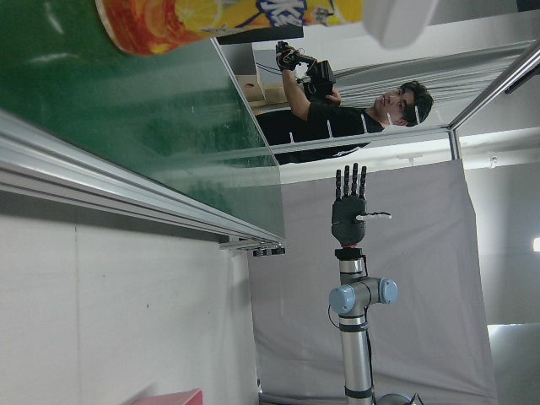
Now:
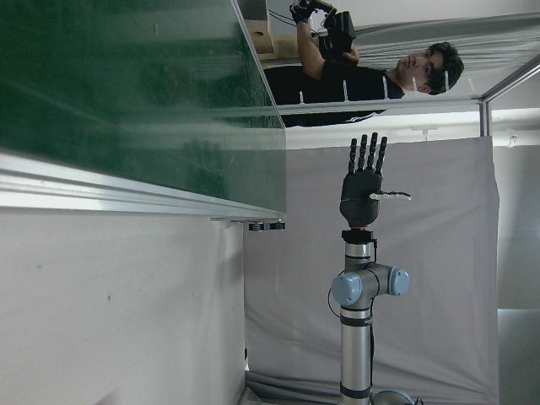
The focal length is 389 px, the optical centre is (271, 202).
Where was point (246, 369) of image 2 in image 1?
[260, 391]
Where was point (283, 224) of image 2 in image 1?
[283, 249]
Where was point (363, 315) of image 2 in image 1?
[358, 322]
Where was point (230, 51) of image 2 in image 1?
[233, 111]
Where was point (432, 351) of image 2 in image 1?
[430, 359]
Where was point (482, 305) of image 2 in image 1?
[471, 311]
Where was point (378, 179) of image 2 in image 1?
[362, 202]
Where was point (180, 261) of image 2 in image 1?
[197, 283]
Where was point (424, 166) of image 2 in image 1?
[405, 190]
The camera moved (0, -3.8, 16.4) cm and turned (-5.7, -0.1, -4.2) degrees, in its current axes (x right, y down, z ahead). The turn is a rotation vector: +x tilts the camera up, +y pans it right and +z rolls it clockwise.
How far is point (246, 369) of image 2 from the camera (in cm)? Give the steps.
In image 1: (260, 391)
Lens distortion: small
With the camera's turn undone = (260, 391) rotated by (5.7, 0.1, 4.2) degrees = (249, 344)
Disparity in y = 344 - 369 = -25 px
Pixels from centre = 344 - 202 = 142 px
Depth = (focal length × move down - pixels from centre × move ahead) / disparity = (389 × (-3.8) - 142 × 16.4) / (-25) = (-1478.2 - 2328.8) / (-25) = -3807 / (-25) = 152.3 cm
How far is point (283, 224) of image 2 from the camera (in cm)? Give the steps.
In image 1: (283, 249)
Lens distortion: small
With the camera's turn undone = (283, 249) rotated by (5.7, 0.1, 4.2) degrees = (282, 211)
Disparity in y = 211 - 224 = -13 px
Pixels from centre = 211 - 202 = 9 px
Depth = (focal length × move down - pixels from centre × move ahead) / disparity = (389 × (-3.8) - 9 × 16.4) / (-13) = (-1478.2 - 147.6) / (-13) = -1625.8 / (-13) = 125.1 cm
